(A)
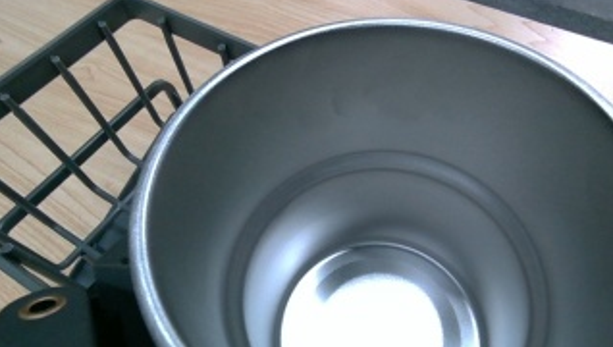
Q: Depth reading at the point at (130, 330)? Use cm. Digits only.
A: 7.3
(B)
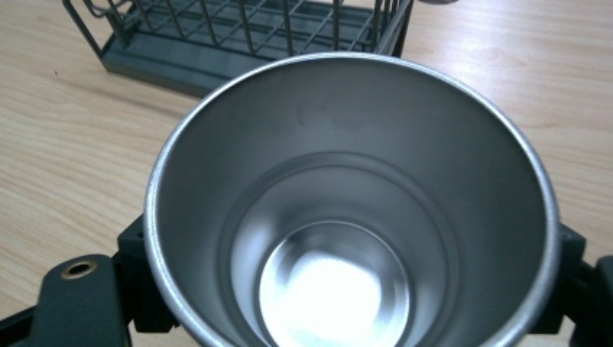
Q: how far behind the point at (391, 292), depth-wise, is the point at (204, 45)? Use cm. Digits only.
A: 13.3
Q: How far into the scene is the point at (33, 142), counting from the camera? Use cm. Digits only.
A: 22.4
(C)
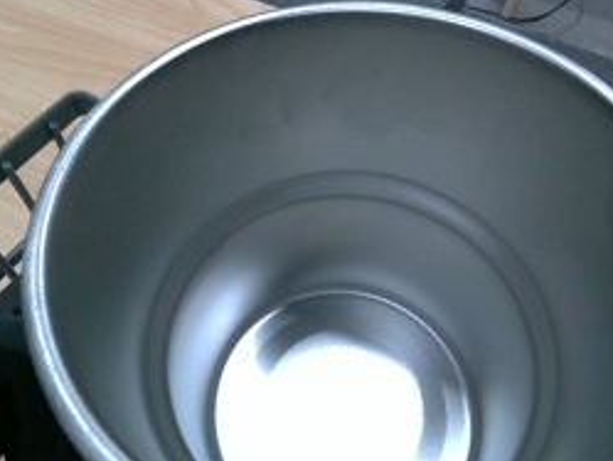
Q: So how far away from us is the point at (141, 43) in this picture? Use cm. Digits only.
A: 35.1
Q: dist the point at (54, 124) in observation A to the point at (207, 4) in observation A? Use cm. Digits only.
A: 13.6
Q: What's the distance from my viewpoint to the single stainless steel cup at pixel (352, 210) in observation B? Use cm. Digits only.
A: 11.6
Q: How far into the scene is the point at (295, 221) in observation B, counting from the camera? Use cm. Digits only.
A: 11.9
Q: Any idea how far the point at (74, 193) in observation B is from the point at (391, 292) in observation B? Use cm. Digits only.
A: 19.6
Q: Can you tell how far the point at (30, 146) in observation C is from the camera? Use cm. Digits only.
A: 17.0
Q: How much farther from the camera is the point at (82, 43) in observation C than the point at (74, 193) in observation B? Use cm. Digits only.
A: 15.5
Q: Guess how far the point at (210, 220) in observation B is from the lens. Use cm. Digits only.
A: 8.6
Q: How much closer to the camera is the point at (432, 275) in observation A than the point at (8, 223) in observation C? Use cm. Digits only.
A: 16.1
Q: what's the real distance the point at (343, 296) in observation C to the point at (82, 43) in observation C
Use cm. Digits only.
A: 31.1
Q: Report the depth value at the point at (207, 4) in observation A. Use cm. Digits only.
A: 32.2
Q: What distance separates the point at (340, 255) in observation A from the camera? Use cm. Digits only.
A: 11.7
